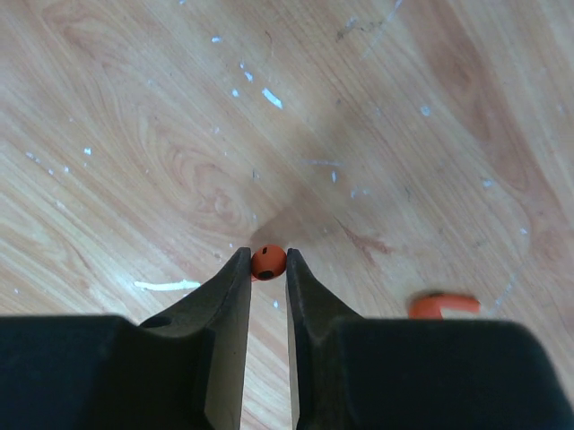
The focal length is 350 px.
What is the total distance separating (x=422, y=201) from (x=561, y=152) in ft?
0.167

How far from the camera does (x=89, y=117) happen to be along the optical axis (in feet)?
0.437

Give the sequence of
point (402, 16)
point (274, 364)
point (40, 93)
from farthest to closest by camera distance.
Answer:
point (274, 364), point (40, 93), point (402, 16)

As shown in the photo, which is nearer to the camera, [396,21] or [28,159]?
[396,21]

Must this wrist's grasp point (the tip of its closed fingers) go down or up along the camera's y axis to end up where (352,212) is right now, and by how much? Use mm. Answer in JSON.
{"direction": "up", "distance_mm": 20}

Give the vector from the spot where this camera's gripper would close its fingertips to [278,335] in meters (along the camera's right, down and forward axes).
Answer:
(0.003, 0.046, 0.038)

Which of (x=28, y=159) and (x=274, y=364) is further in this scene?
(x=274, y=364)

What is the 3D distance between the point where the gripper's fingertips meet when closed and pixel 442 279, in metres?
0.081

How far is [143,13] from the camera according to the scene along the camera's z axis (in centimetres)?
11.4

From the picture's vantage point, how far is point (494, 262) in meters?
0.153

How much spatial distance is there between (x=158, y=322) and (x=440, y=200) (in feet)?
0.377

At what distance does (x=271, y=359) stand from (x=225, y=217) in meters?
0.096

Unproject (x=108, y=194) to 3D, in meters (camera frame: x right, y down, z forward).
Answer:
(-0.076, -0.008, 0.150)

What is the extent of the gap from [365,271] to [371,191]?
0.042 meters

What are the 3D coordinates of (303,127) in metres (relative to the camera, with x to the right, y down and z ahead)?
(0.007, -0.031, 0.129)

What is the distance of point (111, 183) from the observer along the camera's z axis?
0.147 m

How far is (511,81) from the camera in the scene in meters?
0.115

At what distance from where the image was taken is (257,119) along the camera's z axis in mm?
129

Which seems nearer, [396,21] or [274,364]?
[396,21]

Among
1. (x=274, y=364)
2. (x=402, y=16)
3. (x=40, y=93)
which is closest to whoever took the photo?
(x=402, y=16)

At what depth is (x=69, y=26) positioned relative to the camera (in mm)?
117

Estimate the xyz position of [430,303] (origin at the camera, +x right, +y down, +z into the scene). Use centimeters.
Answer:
(6.8, 4.2, 16.1)

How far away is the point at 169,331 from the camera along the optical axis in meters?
0.067

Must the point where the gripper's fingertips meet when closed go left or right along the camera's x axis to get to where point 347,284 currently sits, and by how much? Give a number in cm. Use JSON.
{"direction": "right", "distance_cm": 3.6}

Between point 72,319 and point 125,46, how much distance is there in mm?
114

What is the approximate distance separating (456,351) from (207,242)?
0.137 metres

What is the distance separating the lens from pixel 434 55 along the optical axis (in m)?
0.113
